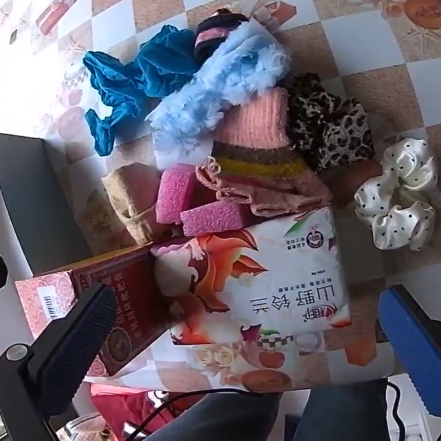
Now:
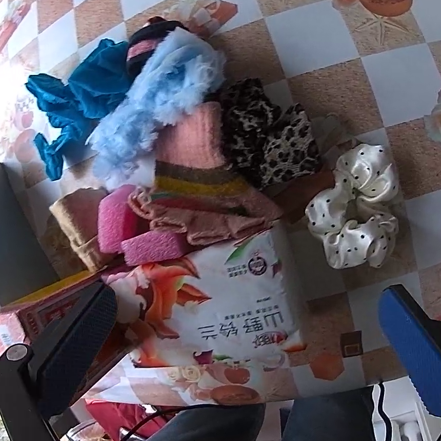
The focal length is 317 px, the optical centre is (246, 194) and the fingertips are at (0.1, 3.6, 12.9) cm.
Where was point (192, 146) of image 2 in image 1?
[257, 127]
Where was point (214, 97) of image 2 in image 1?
[281, 83]
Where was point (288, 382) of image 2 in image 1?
[321, 367]
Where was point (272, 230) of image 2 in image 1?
[328, 208]
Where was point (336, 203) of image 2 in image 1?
[385, 188]
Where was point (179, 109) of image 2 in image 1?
[250, 91]
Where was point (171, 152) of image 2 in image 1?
[232, 133]
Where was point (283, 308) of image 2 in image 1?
[336, 281]
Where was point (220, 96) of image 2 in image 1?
[285, 84]
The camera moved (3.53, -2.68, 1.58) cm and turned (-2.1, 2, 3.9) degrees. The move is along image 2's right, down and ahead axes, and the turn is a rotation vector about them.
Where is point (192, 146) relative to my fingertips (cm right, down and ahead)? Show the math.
Same point in image 1: (257, 127)
Lens distortion: small
Without the rotation = (257, 127) rotated by (2.1, -2, -3.9) degrees = (241, 115)
Shift in x = 241 − 192 = 49 px
Pixels from centre = 241 − 246 = -5 px
Depth = (focal length × move right − pixels from centre × move ahead) / shift = (317 × 3.53 − (-5) × 1.58) / 49 = (1119.01 − (-7.9)) / 49 = 1126.91 / 49 = 23.0 cm
Right of the camera = (x − centre x) × depth / focal length = (192 − 246) × 23.0 / 317 = -3.9 cm
Down from the camera = (y − centre y) × depth / focal length = (146 − 194) × 23.0 / 317 = -3.5 cm
From the fingertips = (right, down, depth) − fingertips = (-3.9, -3.5, 23.0) − (0.1, 3.6, 12.9) = (-4.0, -7.1, 10.1) cm
Between the fingers? no
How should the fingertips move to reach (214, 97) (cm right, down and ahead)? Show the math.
Same point in image 1: (281, 83)
Lens distortion: small
Without the rotation = (281, 83) rotated by (2.1, -2, -3.9) degrees = (262, 68)
Shift in x = 262 − 214 = 48 px
Pixels from centre = 262 − 246 = 16 px
Depth = (focal length × move right − pixels from centre × move ahead) / shift = (317 × 3.53 − 16 × 1.58) / 48 = (1119.01 − 25.28) / 48 = 1093.73 / 48 = 22.8 cm
Right of the camera ≈ -2.4 cm
Down from the camera ≈ -7.3 cm
From the fingertips = (right, down, depth) − fingertips = (-2.4, -7.3, 22.8) − (0.1, 3.6, 12.9) = (-2.5, -10.9, 9.9) cm
Between the fingers? no
